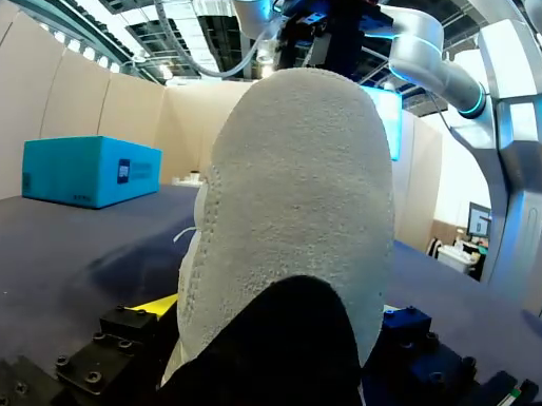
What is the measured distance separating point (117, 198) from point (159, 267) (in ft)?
1.083

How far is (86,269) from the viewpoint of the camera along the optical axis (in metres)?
0.142

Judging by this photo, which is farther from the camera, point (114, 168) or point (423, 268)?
point (114, 168)

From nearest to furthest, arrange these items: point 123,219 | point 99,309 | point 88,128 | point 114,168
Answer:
point 99,309, point 123,219, point 114,168, point 88,128

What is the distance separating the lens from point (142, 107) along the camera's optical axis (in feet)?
6.999

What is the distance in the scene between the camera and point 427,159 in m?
2.266

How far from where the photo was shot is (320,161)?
6.7 centimetres

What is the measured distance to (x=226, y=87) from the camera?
7.258 ft

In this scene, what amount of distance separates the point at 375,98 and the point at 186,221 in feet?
6.569

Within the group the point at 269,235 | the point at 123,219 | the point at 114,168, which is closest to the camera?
the point at 269,235

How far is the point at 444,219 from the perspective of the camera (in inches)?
88.67

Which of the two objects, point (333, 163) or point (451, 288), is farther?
point (451, 288)

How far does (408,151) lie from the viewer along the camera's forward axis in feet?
7.083

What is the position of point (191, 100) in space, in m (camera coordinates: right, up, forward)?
(-0.910, 1.190, 2.272)

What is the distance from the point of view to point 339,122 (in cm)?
6.8

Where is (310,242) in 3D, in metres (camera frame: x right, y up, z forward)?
(0.012, -0.011, 0.064)

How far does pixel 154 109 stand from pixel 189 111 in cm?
48.2

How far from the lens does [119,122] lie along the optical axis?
1.954 metres

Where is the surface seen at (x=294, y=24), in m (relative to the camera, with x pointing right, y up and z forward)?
(0.020, 0.145, 0.138)

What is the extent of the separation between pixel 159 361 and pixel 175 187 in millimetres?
888

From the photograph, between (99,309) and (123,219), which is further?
(123,219)

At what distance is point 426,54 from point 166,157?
258.2cm

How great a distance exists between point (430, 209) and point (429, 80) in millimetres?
2692
